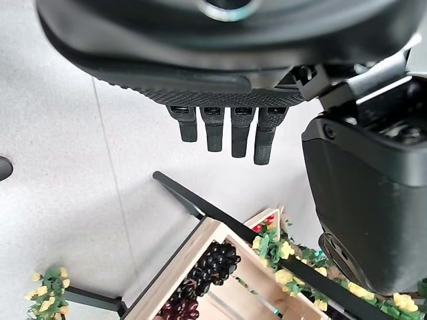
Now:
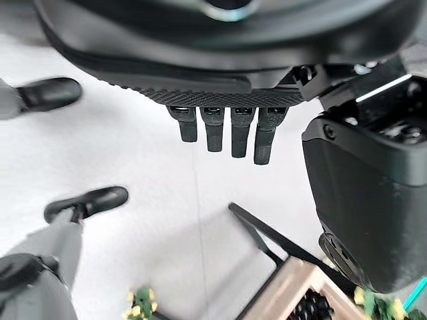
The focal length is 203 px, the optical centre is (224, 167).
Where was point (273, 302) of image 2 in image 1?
[182, 259]
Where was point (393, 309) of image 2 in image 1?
[281, 250]
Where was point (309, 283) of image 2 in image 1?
[214, 237]
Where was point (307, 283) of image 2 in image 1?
[211, 237]
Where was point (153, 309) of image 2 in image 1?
[65, 286]
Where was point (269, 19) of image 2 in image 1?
on the gripper
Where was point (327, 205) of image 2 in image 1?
on the gripper
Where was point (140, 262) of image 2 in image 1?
[44, 241]
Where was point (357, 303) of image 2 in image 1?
[254, 247]
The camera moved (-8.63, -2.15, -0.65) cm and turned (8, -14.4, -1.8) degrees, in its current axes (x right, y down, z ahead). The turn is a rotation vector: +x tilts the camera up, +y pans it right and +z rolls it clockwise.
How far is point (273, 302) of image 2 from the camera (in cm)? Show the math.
Match in image 1: (182, 259)
Lens distortion: small
Without the rotation = (182, 259) rotated by (-8, 14.4, 1.8) degrees = (229, 293)
Shift in x = 229 - 273 = -44 px
Pixels from centre = 229 - 224 = 5 px
Depth = (focal length * move right - pixels from centre * move ahead) / shift = (203 * (-8.63) - 5 * (-0.65)) / (-44) = (-1751.89 - (-3.25)) / (-44) = -1748.64 / (-44) = 39.7 cm
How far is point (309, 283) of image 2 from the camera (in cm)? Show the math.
Match in image 1: (214, 237)
Lens distortion: small
Without the rotation = (214, 237) rotated by (-8, 14.4, 1.8) degrees = (264, 273)
Shift in x = 264 - 309 = -45 px
Pixels from centre = 264 - 224 = 40 px
Depth = (focal length * move right - pixels from centre * move ahead) / shift = (203 * (-8.63) - 40 * (-0.65)) / (-45) = (-1751.89 - (-26)) / (-45) = -1725.89 / (-45) = 38.4 cm
